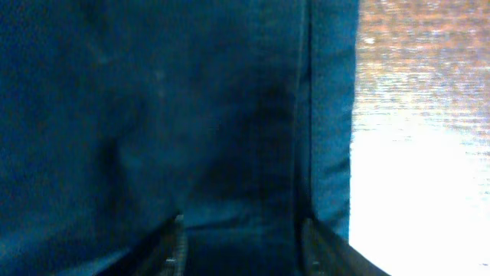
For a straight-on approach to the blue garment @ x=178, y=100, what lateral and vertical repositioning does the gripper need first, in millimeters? 24 mm left / 45 mm up
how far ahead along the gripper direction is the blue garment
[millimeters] 17 mm
